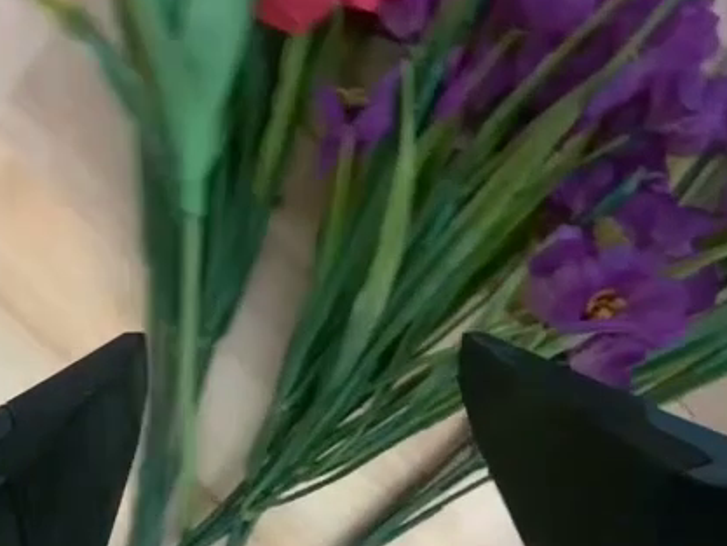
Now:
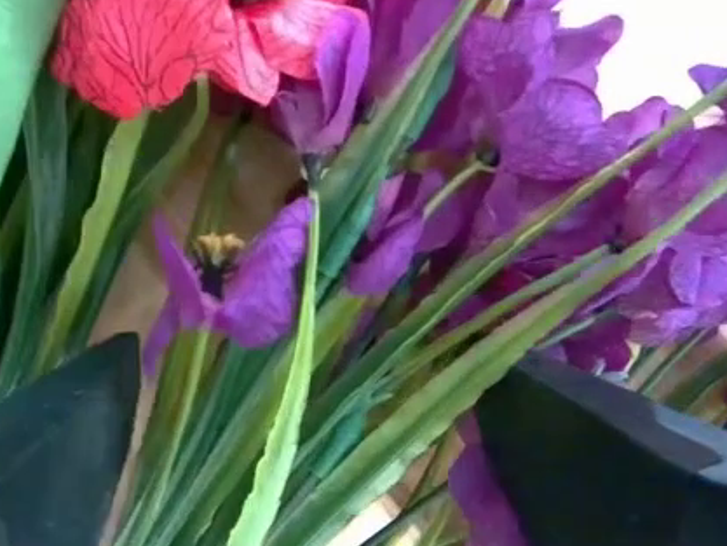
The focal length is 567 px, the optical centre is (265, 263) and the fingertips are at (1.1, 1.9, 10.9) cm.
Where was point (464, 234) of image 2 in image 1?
[514, 72]
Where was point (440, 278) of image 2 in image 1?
[499, 103]
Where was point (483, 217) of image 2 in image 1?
[524, 57]
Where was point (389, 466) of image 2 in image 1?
[469, 235]
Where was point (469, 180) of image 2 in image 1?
[515, 42]
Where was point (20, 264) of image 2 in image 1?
[243, 126]
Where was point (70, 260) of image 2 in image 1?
[267, 125]
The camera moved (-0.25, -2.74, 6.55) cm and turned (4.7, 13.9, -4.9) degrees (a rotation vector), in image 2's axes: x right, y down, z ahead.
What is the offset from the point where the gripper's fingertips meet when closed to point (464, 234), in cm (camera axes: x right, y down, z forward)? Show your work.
Match in image 1: (514, 72)
Lens distortion: small
Without the rotation = (514, 72) rotated by (-4.7, -13.9, 4.9) degrees = (371, 149)
Parallax in x = 371 − 464 = -93 px
Pixels from centre = 371 − 265 = 106 px
Depth = (focal length × move right − pixels from centre × move ahead) / parallax = (567 × (-0.25) − 106 × 6.55) / (-93) = (-141.75 − 694.3) / (-93) = -836.05 / (-93) = 9.0 cm
Right of the camera = (x − centre x) × depth / focal length = (464 − 265) × 9.0 / 567 = 3.2 cm
Down from the camera = (y − centre y) × depth / focal length = (234 − 263) × 9.0 / 567 = -0.5 cm
Offset = (right, down, depth) − fingertips = (3.2, -0.5, 9.0) − (1.1, 1.9, 10.9) = (2.1, -2.4, -1.9) cm
Between the fingers? no
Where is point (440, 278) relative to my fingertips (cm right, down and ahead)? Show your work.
Match in image 1: (499, 103)
Lens distortion: small
Without the rotation = (499, 103) rotated by (-4.7, -13.9, 4.9) degrees = (357, 174)
Parallax in y = 174 − 278 = -104 px
Pixels from centre = 174 − 263 = -89 px
Depth = (focal length × move down − pixels from centre × move ahead) / parallax = (567 × (-2.74) − (-89) × 6.55) / (-104) = (-1553.58 − (-582.95)) / (-104) = -970.63 / (-104) = 9.3 cm
Right of the camera = (x − centre x) × depth / focal length = (440 − 265) × 9.3 / 567 = 2.9 cm
Down from the camera = (y − centre y) × depth / focal length = (278 − 263) × 9.3 / 567 = 0.2 cm
Offset = (right, down, depth) − fingertips = (2.9, 0.2, 9.3) − (1.1, 1.9, 10.9) = (1.8, -1.7, -1.6) cm
Between the fingers? no
